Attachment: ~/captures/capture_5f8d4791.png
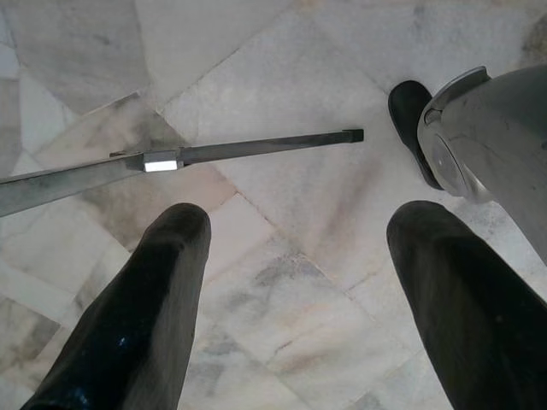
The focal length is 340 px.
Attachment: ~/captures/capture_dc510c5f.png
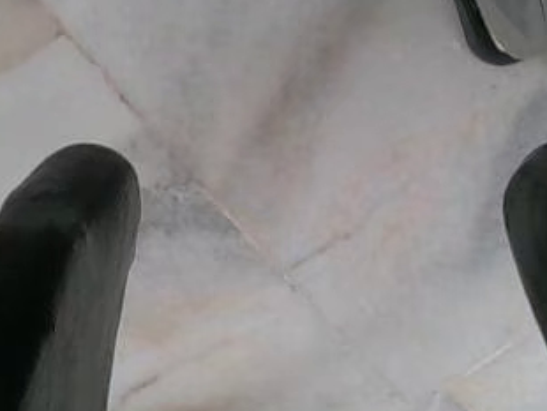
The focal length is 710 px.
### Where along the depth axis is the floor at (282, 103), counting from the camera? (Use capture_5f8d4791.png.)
It's roughly 0.610 meters from the lens.

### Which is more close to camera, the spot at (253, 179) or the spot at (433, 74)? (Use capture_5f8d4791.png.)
The spot at (433, 74) is closer to the camera.

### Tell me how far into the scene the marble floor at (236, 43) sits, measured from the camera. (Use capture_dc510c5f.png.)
It's roughly 0.588 meters from the lens.

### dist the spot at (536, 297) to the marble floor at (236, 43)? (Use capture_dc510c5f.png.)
Straight line: 0.519 meters.

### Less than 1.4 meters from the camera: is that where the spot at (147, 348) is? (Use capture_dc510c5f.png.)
yep

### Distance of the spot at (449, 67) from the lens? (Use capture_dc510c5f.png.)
Roughly 0.579 meters.

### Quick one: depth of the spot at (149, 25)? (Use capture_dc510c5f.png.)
Somewhere near 0.590 meters.

